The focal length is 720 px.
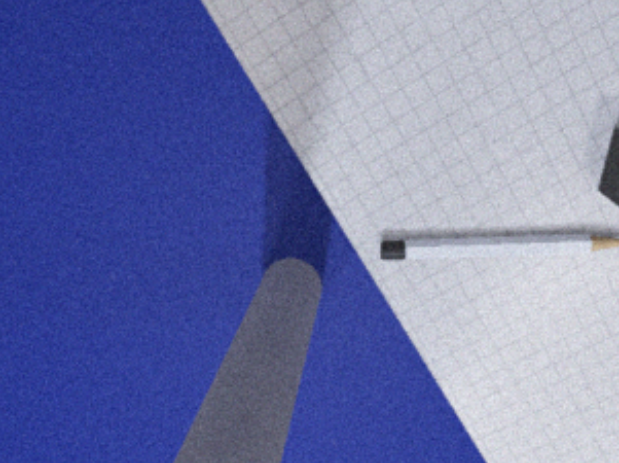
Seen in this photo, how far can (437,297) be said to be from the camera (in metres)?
0.351

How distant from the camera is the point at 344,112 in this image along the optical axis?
333 mm

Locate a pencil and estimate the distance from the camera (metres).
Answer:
(496, 245), 0.332 metres

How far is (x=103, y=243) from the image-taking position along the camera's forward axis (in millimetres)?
1087

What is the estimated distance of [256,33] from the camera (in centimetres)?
32.8
